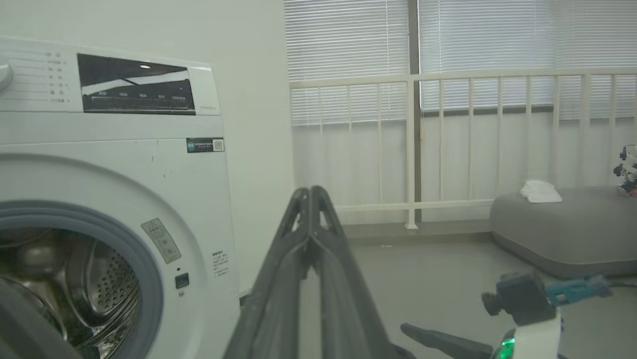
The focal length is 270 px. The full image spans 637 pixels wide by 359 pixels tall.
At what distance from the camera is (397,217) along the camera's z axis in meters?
1.92

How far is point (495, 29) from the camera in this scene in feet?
5.45

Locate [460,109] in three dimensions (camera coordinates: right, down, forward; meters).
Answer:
(0.898, -0.445, 1.735)

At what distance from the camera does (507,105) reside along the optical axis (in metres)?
1.69

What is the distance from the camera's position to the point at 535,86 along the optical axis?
1.65m

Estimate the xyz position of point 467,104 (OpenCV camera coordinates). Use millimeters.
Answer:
(939, -474, 1724)

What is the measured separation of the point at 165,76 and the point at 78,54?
0.373 feet

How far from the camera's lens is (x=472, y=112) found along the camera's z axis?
5.671 ft

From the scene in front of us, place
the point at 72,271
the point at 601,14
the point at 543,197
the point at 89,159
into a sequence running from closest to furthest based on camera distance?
the point at 89,159
the point at 72,271
the point at 543,197
the point at 601,14

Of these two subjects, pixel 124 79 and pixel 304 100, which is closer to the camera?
pixel 124 79

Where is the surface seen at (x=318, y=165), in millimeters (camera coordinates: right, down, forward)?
(-3, -98, 1953)

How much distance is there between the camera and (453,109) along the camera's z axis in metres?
1.74

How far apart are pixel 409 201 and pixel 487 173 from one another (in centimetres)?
52.3

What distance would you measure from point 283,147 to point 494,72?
137.8cm

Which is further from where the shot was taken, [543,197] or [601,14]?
[601,14]

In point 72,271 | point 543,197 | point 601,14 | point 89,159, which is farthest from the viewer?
point 601,14

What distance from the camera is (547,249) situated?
1.20 m

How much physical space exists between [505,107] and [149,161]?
195.8cm

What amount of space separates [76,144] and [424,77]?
1.77 m

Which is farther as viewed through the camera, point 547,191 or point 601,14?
point 601,14

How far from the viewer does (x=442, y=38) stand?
1.72m

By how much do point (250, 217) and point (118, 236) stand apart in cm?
83.4

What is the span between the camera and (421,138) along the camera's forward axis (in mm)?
1804
